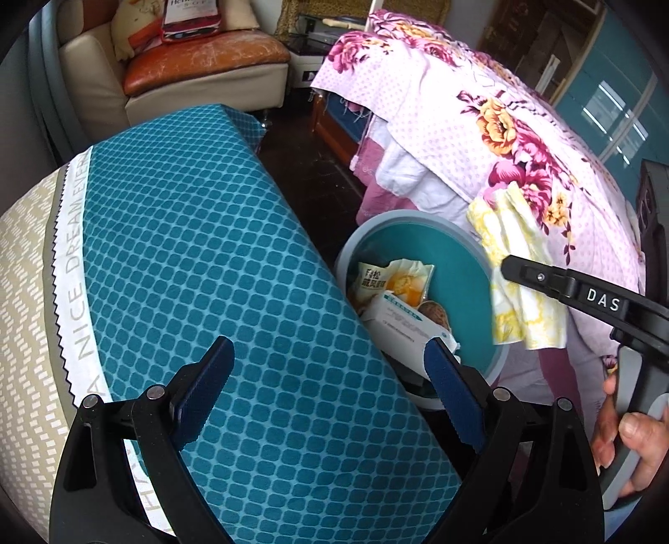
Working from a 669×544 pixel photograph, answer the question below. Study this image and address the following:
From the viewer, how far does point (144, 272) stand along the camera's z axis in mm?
156

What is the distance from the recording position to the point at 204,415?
7.6 centimetres

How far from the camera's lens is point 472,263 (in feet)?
1.028

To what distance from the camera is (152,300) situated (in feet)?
0.488

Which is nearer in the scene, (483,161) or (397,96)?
(483,161)

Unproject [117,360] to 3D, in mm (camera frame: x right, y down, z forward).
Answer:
(-142, 59, 123)

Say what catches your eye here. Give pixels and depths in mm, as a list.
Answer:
- teal cover [201,268]: 167 mm
- crumpled snack wrapper [393,278]: 329 mm
- napkin [514,307]: 155 mm
- floral bedspread [481,126]: 295 mm
- white box [406,320]: 282 mm
- bin [481,260]: 300 mm

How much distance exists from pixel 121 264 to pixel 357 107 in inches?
21.45

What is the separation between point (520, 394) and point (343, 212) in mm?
763

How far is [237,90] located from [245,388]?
997 mm

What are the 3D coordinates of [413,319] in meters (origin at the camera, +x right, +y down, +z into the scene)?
(0.101, 0.055, 0.289)

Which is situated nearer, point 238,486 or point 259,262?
point 238,486

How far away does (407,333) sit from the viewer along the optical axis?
10.48 inches

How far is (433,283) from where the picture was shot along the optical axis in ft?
1.271

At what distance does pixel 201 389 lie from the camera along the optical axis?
0.077 metres

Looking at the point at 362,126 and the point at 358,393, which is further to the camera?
the point at 362,126

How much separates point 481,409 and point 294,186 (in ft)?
3.097

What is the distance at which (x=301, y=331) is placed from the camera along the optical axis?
6.35 inches
